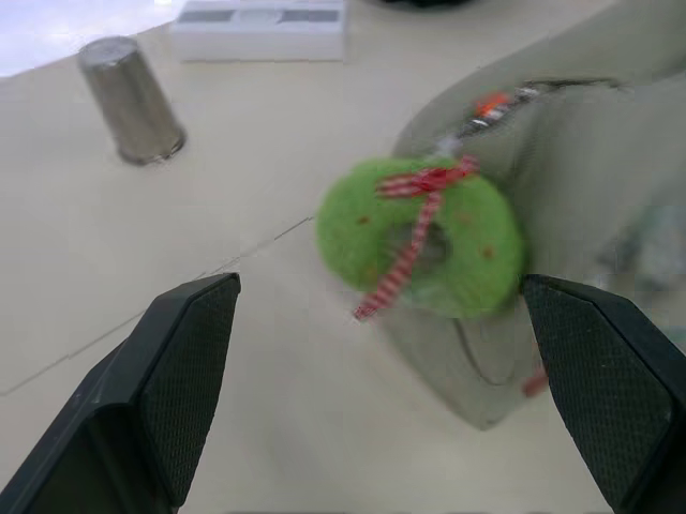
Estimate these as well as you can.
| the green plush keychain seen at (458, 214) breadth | 7.0 cm |
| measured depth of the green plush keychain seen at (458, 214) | 13.4 cm |
